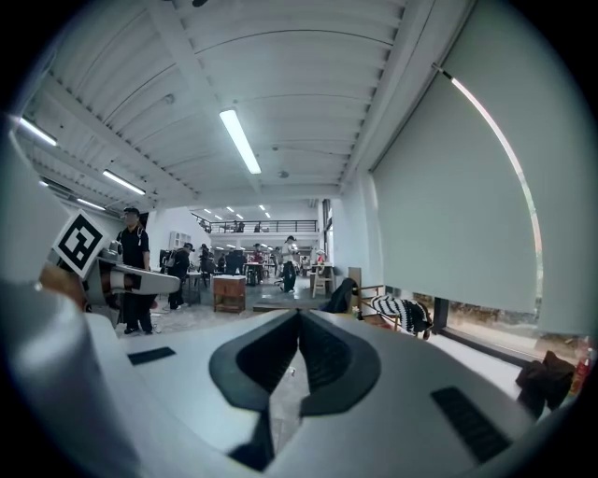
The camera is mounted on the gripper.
I'm wondering how far the striped cushion at x=400, y=311 is from the surface at x=204, y=298. Report lengths in meters. Just the number.

4.00

Depth reading at the striped cushion at x=400, y=311? Report lengths in meters. Just the number.

0.84

If I drew a straight line from the surface at x=320, y=163 to the surface at x=191, y=302, how long would it be? Report lengths in meters. Just the number.

4.16

Does the surface at x=310, y=148 fall at a range of less than 0.9 m from the camera?

No

Quick one: depth of the surface at x=320, y=163? Report lengths in meters. Just the number.

2.41

The surface at x=378, y=132: more than 3 m from the lens or not?

No

